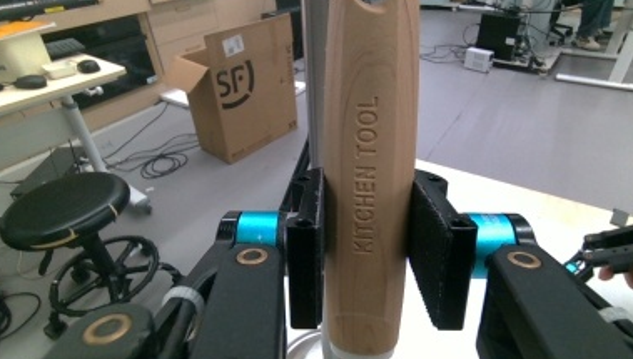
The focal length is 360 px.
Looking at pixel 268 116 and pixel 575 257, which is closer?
pixel 575 257

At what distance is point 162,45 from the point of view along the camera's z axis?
2520 mm

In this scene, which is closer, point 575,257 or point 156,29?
point 575,257

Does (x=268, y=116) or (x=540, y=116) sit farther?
(x=540, y=116)

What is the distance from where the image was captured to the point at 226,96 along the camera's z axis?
1758 millimetres

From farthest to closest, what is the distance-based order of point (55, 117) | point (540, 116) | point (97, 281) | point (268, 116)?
1. point (540, 116)
2. point (268, 116)
3. point (55, 117)
4. point (97, 281)

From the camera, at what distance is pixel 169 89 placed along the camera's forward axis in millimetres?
2672

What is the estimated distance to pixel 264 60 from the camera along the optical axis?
1.858 meters

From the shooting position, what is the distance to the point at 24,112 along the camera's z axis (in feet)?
4.962

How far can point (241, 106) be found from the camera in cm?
185.1

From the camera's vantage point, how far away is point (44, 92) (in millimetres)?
1169

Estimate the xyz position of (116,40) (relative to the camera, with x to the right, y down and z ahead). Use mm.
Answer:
(-1246, -864, 2283)

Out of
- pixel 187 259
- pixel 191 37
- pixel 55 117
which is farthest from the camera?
pixel 191 37

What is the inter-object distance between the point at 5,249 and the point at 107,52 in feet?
4.310

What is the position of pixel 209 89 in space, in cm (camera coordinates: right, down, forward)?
(-50.1, -42.4, 171.7)

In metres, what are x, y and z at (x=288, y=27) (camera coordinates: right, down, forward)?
(-0.147, -0.796, 1.898)

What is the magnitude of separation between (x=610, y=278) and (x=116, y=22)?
8.707 ft

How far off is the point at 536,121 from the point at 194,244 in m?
2.060

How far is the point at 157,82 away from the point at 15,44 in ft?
4.601

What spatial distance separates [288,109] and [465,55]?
169.6 cm

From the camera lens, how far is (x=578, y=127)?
6.784 feet

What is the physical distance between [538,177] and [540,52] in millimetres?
1803

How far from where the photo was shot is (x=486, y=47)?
2877mm
